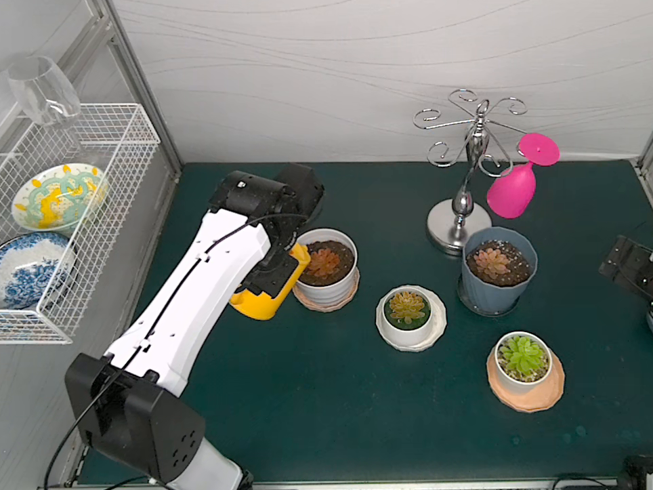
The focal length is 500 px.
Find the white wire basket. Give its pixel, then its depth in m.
(15, 253), 0.634 m
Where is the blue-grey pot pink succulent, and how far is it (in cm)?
(499, 262), 93.1 cm
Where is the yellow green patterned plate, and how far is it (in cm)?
(61, 196), 72.3 cm
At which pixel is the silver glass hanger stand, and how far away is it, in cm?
(458, 223), 109.4 cm
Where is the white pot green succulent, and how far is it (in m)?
(523, 360), 0.805 m
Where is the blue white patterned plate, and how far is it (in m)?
(22, 272), 0.644 m
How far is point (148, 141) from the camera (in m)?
0.796
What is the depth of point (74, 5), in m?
0.892
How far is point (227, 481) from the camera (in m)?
0.628
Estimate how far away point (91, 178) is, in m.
0.717
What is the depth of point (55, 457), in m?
0.390
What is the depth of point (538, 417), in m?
0.853
